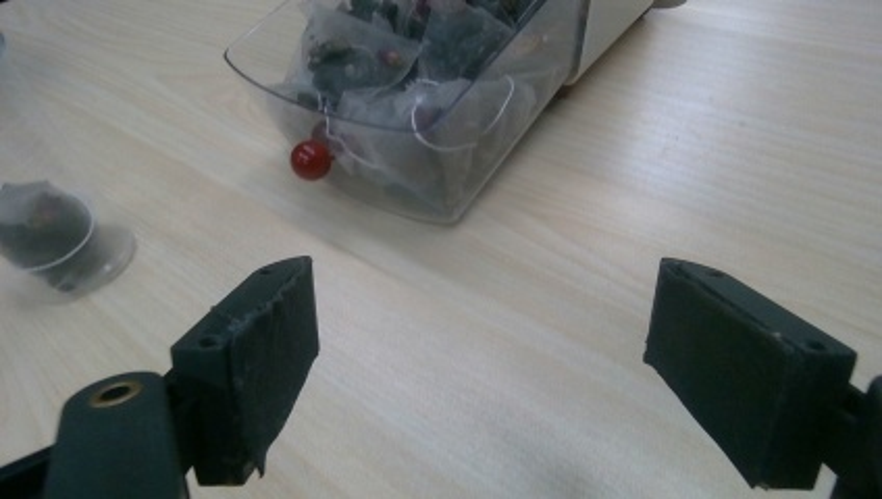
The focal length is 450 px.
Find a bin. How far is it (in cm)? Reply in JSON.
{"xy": [417, 94], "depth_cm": 17.8}
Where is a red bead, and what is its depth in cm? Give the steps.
Pixel: (310, 159)
Edges: (302, 141), (320, 178)
Size in the image = sqrt((320 - 302)**2 + (178 - 141)**2) = 41 px
Physical size ~ 1.7 cm
Distance = focal length * physical size / size in the image = 450 * 1.7 / 41 = 18.7 cm
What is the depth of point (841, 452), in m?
0.06
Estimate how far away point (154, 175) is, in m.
0.25
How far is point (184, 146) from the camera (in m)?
0.27
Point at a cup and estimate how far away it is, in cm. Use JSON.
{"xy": [48, 235], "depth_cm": 18.3}
